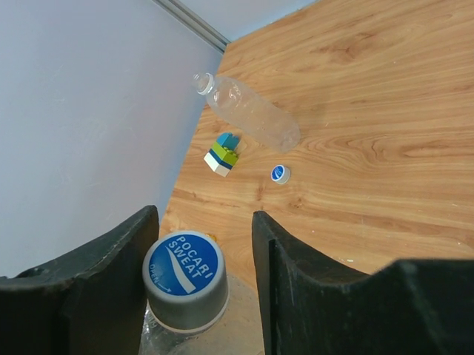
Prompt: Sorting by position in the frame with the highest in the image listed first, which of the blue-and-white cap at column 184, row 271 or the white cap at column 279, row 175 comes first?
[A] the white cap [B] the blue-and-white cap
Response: A

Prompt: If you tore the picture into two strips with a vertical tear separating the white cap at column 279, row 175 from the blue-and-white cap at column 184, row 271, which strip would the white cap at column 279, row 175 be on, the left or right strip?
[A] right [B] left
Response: A

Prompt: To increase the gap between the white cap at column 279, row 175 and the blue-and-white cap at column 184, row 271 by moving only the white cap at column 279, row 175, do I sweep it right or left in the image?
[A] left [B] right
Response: B

